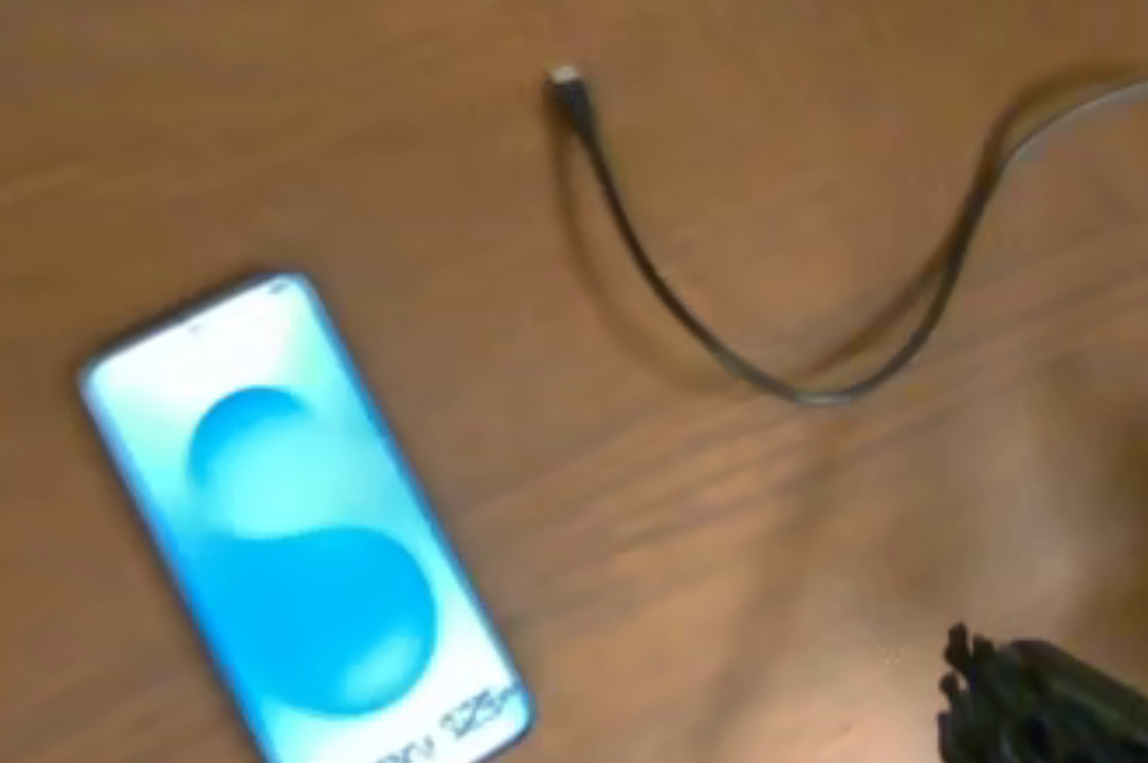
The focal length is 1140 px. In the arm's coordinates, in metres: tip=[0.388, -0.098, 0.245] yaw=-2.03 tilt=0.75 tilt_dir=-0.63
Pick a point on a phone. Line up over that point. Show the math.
Phone: at (362, 659)
Spot straight below the gripper: (315, 639)
Offset right in the picture ≈ 0.014 m
Offset up in the picture ≈ -0.005 m
Picture right, in the arm's axes = (cos(yaw), sin(yaw)) = (cos(-2.03), sin(-2.03)) = (-0.443, -0.896)
Picture up, in the arm's axes = (-sin(yaw), cos(yaw)) = (0.896, -0.443)
Move = offset right × picture right + offset up × picture up = 0.014 × (-0.443, -0.896) + (-0.005) × (0.896, -0.443) = (-0.011, -0.010) m
Target = tip + move = (0.388, -0.098) + (-0.011, -0.010) = (0.377, -0.108) m
Distance to move = √((-0.011)² + (-0.010)²) = 0.015 m
Lined up before the move (within 0.02 m)? 0.015 < 0.02, so yes
